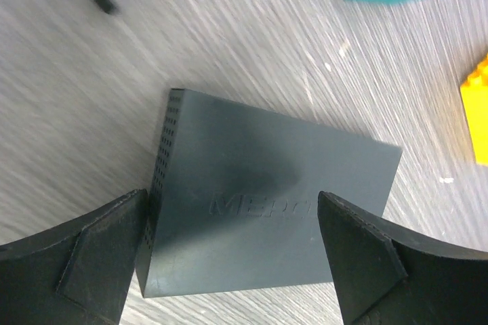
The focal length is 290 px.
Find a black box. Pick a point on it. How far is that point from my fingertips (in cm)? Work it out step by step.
Where the fingertips would meet: at (231, 199), depth ~ 14.9 cm
Black box: at (249, 160), depth ~ 14.4 cm
Ahead = object depth - fingertip depth = 14.4 - 14.9 = -0.5 cm
Right of the fingertips ~ 0.9 cm
Down from the fingertips ~ -2.0 cm
Straight-line distance = sqrt(ahead**2 + right**2 + down**2) = sqrt((-0.5)**2 + 0.9**2 + (-2.0)**2) = 2.2 cm
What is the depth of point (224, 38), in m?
0.149
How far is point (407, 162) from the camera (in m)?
0.241
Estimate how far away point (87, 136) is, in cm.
13.1
